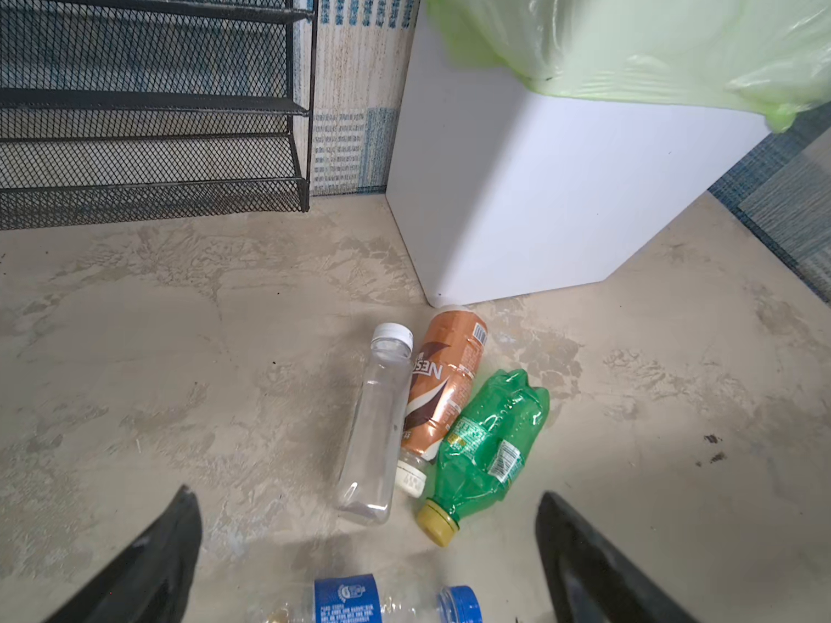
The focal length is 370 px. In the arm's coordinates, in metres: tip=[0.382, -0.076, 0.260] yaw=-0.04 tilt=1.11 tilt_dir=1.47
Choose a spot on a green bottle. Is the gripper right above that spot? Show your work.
Green bottle: pixel (485, 447)
Spot straight below the gripper: (322, 567)
Offset right in the picture ≈ 0.136 m
Offset up in the picture ≈ 0.080 m
Picture right, in the arm's axes = (cos(yaw), sin(yaw)) = (cos(-0.04), sin(-0.04)) = (0.999, -0.040)
Picture up, in the arm's axes = (-sin(yaw), cos(yaw)) = (0.040, 0.999)
Move = offset right * picture right + offset up * picture up = 0.136 * (0.999, -0.040) + 0.080 * (0.040, 0.999) = (0.139, 0.074) m
Target = tip + move = (0.382, -0.076) + (0.139, 0.074) = (0.521, -0.002) m
Distance to move = sqrt(0.139^2 + 0.074^2) = 0.157 m
Lined up (within 0.02 m)? 0.157 >= 0.02, so no
